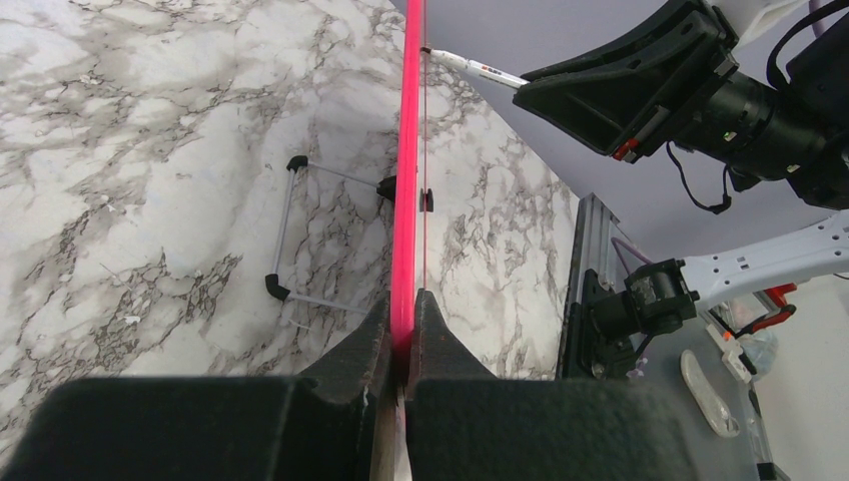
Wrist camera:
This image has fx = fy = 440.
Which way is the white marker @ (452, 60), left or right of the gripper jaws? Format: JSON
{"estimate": "right"}

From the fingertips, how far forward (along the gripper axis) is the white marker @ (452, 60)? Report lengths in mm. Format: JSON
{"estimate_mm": 220}

